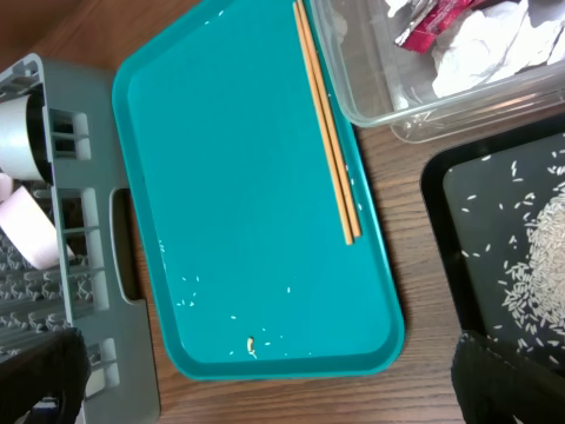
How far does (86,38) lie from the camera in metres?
0.551

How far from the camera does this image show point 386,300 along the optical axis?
0.346 meters

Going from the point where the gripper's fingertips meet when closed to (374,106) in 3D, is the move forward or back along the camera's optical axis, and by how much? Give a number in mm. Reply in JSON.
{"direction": "forward", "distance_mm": 210}

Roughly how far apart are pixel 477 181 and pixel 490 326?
0.115m

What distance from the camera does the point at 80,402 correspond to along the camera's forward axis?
0.297 feet

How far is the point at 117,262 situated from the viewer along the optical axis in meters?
0.485

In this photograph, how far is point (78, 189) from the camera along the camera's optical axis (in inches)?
17.88

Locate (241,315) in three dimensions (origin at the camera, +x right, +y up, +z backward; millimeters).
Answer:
(-46, -116, -428)

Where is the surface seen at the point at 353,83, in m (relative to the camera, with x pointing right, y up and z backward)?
(0.048, 0.087, -0.259)

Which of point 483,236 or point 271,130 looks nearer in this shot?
point 483,236

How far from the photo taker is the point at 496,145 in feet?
0.972

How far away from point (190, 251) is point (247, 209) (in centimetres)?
10.2

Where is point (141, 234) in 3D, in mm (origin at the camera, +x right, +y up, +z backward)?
(-182, -30, -487)

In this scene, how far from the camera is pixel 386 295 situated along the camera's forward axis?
34.6 cm

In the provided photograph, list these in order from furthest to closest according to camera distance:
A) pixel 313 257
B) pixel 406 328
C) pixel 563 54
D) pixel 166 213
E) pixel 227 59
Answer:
pixel 166 213 → pixel 227 59 → pixel 313 257 → pixel 406 328 → pixel 563 54

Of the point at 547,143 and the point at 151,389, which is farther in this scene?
the point at 151,389

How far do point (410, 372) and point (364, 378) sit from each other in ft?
0.148

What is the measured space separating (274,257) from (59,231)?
0.825 feet

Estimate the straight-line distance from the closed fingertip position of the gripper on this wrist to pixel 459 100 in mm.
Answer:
261

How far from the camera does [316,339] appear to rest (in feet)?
1.261

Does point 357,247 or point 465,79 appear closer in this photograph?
point 465,79

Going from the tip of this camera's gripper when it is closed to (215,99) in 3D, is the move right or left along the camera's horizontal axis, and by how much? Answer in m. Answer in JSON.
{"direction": "left", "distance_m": 0.072}

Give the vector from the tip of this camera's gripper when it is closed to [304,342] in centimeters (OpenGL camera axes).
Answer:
(2.6, -9.8, -29.6)

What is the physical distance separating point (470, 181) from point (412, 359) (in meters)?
0.161

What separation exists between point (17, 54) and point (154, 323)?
0.554m

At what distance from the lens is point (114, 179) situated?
19.51 inches

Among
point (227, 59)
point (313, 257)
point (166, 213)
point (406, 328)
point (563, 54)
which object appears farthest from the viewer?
point (166, 213)
